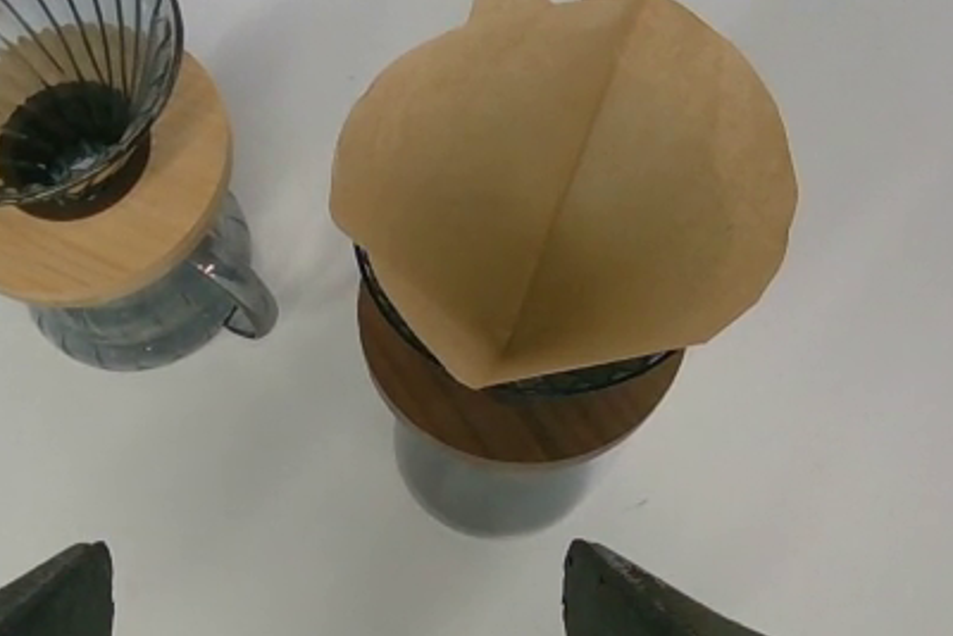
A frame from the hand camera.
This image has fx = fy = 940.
is the brown coffee filter at x=565, y=186 on the gripper's right side
Reply YES or NO.
YES
How far does the hand have to reach forward to get level with the brown coffee filter at x=565, y=186? [mm]
around 140 mm
